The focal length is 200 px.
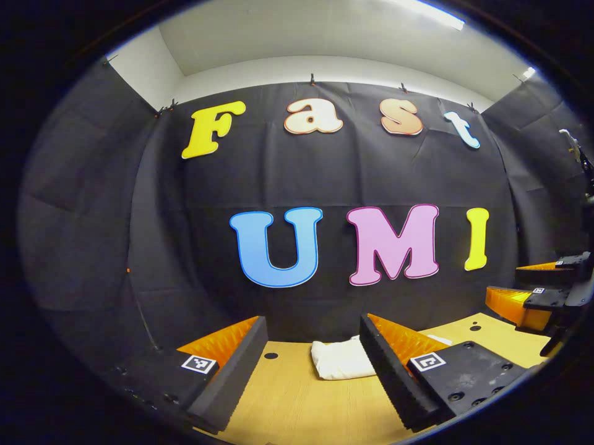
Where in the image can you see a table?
[300, 402]

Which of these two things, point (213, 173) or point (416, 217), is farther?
point (213, 173)

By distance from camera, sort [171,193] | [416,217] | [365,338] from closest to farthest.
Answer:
[365,338] → [416,217] → [171,193]

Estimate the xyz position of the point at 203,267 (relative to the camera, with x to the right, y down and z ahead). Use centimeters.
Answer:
(-38.5, 20.8, 73.0)

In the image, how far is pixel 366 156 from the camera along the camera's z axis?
684 mm

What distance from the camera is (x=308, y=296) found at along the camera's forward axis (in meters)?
0.681

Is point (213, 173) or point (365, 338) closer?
point (365, 338)

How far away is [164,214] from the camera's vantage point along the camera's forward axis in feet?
2.323

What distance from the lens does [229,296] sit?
0.731m

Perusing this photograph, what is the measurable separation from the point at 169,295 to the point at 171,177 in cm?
57.4

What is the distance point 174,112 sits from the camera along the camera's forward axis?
0.805 meters

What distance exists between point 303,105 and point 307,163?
362mm

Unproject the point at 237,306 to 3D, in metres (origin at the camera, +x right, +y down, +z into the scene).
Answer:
(-0.252, 0.394, 0.728)

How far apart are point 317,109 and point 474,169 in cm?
79.8

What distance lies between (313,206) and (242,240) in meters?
0.293

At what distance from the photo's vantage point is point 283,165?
718 millimetres

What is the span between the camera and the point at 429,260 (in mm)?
607

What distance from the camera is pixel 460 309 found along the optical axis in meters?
0.571
